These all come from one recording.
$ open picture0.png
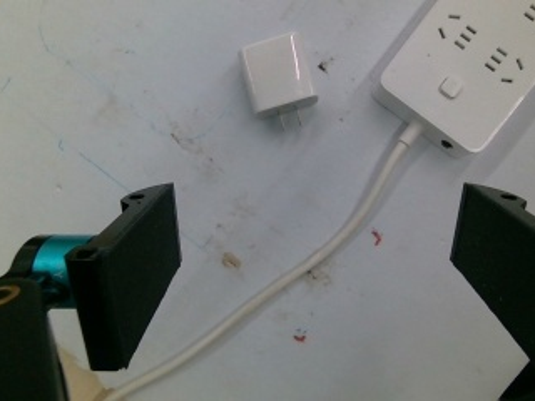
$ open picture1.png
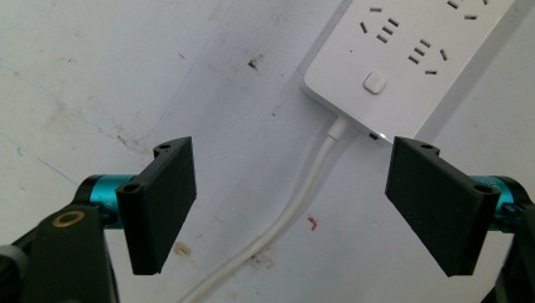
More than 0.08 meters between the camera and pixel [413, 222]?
Yes

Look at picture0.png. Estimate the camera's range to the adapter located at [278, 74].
0.250 meters

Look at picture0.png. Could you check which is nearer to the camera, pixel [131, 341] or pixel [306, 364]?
Pixel [131, 341]

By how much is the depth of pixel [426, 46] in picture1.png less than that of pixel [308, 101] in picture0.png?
0.078 meters

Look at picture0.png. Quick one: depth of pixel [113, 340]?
0.075 meters

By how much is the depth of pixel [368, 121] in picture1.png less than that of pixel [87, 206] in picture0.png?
0.108 meters

